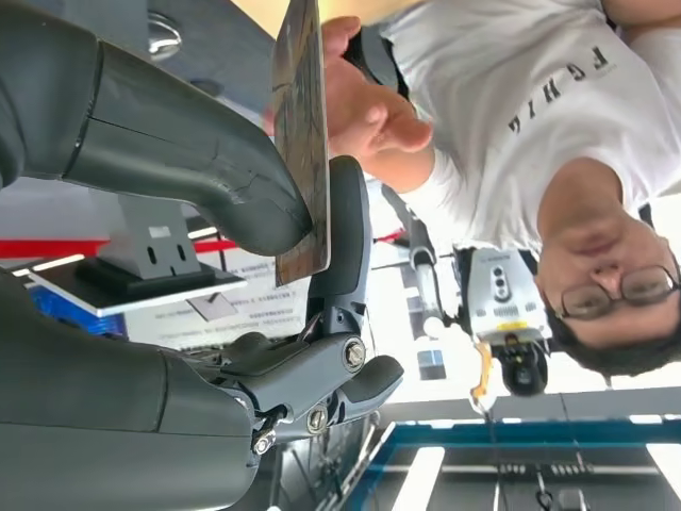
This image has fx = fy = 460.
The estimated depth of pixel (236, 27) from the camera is 190.2 cm.
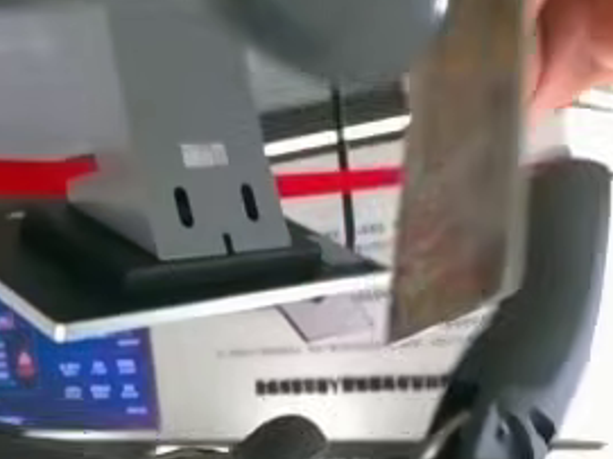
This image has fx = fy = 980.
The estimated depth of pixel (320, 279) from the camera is 121.9 cm.
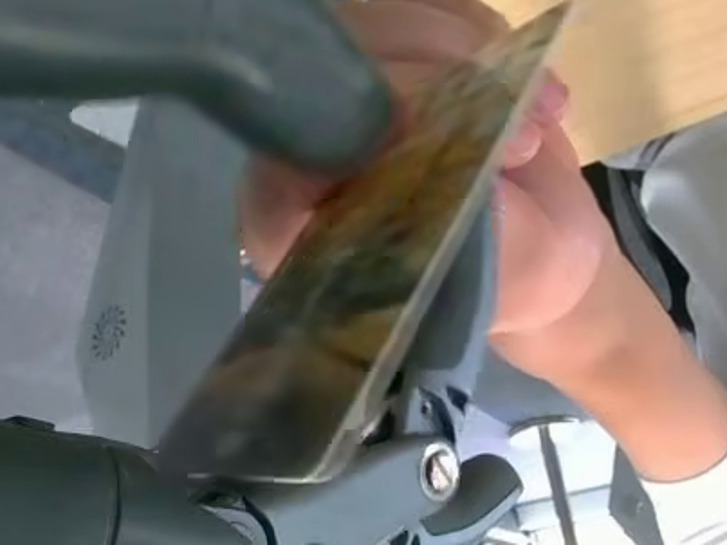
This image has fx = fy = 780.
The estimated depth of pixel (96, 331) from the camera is 127.6 cm.
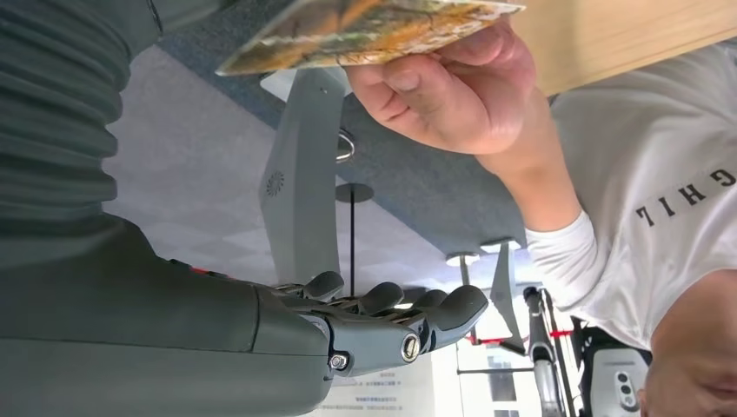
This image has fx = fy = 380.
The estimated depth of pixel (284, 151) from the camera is 133.2 cm.
